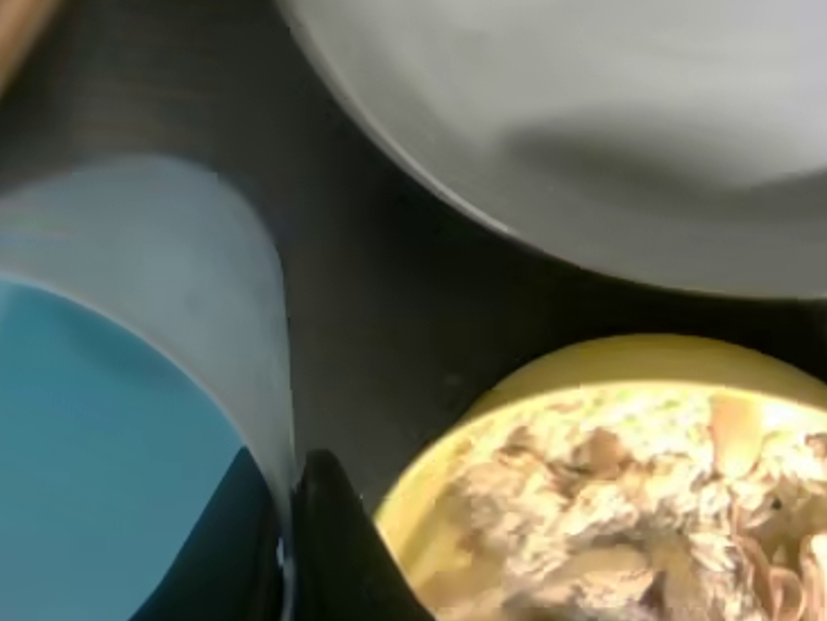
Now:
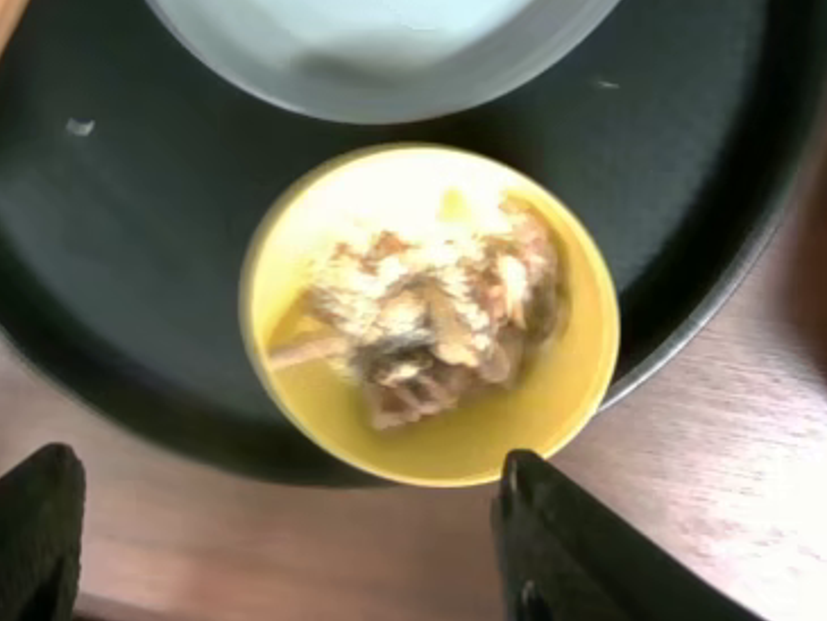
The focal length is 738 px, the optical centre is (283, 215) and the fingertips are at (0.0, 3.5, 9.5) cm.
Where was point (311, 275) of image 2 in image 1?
[463, 465]
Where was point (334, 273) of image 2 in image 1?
[503, 474]
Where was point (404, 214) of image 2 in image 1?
[638, 412]
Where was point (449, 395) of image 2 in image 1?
out of view
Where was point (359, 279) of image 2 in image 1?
[542, 498]
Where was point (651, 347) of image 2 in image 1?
out of view
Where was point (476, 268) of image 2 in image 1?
[754, 529]
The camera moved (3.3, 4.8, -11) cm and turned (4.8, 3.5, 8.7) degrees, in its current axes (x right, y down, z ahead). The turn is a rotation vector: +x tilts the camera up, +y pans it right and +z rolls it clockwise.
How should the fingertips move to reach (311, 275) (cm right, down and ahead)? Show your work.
Match in image 1: (463, 465)
Lens distortion: small
With the camera's turn undone = (463, 465) rotated by (-4.8, -3.5, -8.7) degrees = (462, 504)
Parallax in y = 504 − 275 = 229 px
Pixels from centre = 504 − 215 = 289 px
Depth = (focal length × move down − pixels from centre × move ahead) ÷ parallax = (738 × 4.8 − 289 × (-11)) ÷ 229 = (3542.4 − (-3179)) ÷ 229 = 6721.4 ÷ 229 = 29.4 cm
Right of the camera = (x − centre x) × depth ÷ focal length = (311 − 283) × 29.4 ÷ 738 = 1.1 cm
Down from the camera = (y − centre y) × depth ÷ focal length = (275 − 215) × 29.4 ÷ 738 = 2.4 cm
Offset = (right, down, depth) − fingertips = (1.1, 2.4, 29.4) − (0.0, 3.5, 9.5) = (1.1, -1.1, 19.9) cm
Is that point where the fingertips would close? no
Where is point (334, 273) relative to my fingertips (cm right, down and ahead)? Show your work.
Match in image 1: (503, 474)
Lens distortion: small
With the camera's turn undone = (503, 474) rotated by (-4.8, -3.5, -8.7) degrees = (503, 506)
Parallax in y = 506 − 273 = 233 px
Pixels from centre = 506 − 215 = 291 px
Depth = (focal length × move down − pixels from centre × move ahead) ÷ parallax = (738 × 4.8 − 291 × (-11)) ÷ 233 = (3542.4 − (-3201)) ÷ 233 = 6743.4 ÷ 233 = 28.9 cm
Right of the camera = (x − centre x) × depth ÷ focal length = (334 − 283) × 28.9 ÷ 738 = 2.0 cm
Down from the camera = (y − centre y) × depth ÷ focal length = (273 − 215) × 28.9 ÷ 738 = 2.3 cm
Offset = (right, down, depth) − fingertips = (2.0, 2.3, 28.9) − (0.0, 3.5, 9.5) = (2.0, -1.2, 19.4) cm
Is that point where the fingertips would close? no
